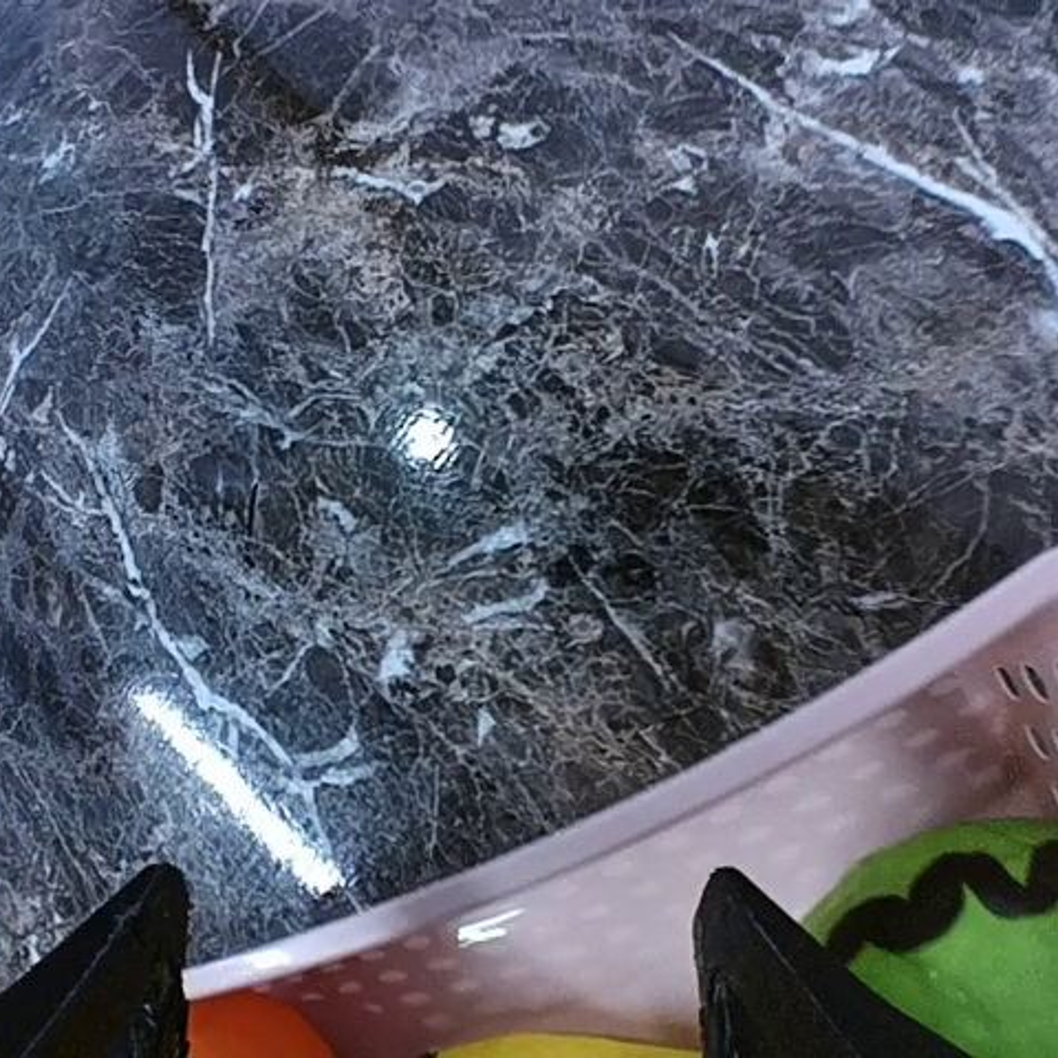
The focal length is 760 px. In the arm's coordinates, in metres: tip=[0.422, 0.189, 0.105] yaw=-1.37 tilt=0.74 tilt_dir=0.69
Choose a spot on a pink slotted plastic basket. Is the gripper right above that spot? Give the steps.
Pink slotted plastic basket: at (1026, 706)
Where the gripper would land: (590, 803)
Gap right in the image ≈ 0.101 m
Gap up in the image ≈ 0.019 m
Image right, in the arm's axes = (cos(yaw), sin(yaw)) = (cos(-1.37), sin(-1.37)) = (0.199, -0.980)
Image up, in the arm's axes = (-sin(yaw), cos(yaw)) = (0.980, 0.199)
Move = gap right · image right + gap up · image up = 0.101 · (0.199, -0.980) + 0.019 · (0.980, 0.199) = (0.039, -0.095) m
Target = tip + move = (0.422, 0.189) + (0.039, -0.095) = (0.461, 0.094) m
Distance to move = √(0.039² + (-0.095)²) = 0.103 m
Lined up (within 0.02 m)? 0.103 ≥ 0.02, so no
